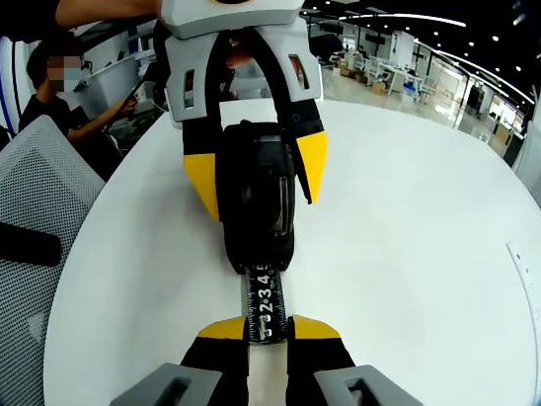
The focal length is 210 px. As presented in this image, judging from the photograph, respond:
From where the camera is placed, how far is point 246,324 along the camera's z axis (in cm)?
9.5

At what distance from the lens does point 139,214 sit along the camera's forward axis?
0.198m

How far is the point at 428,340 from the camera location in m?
0.103

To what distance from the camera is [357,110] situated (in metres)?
0.422

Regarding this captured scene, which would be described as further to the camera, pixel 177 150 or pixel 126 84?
pixel 126 84

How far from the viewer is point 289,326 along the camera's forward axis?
9.7cm

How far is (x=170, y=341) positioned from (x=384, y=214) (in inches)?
8.95

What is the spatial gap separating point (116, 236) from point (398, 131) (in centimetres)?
49.7

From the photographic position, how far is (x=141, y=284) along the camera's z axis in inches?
5.61

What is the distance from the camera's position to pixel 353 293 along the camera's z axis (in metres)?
0.141

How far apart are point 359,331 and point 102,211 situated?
0.302 m

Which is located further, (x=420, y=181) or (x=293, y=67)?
(x=420, y=181)

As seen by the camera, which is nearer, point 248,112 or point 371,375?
point 371,375

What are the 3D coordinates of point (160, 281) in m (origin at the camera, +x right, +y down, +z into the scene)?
(-0.091, 0.064, 0.147)

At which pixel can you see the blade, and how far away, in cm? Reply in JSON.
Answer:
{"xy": [264, 297], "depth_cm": 12.0}

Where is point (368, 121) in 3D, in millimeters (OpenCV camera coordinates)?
(201, -169, 373)

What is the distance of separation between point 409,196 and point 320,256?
0.152 m

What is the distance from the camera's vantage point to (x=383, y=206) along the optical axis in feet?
0.672
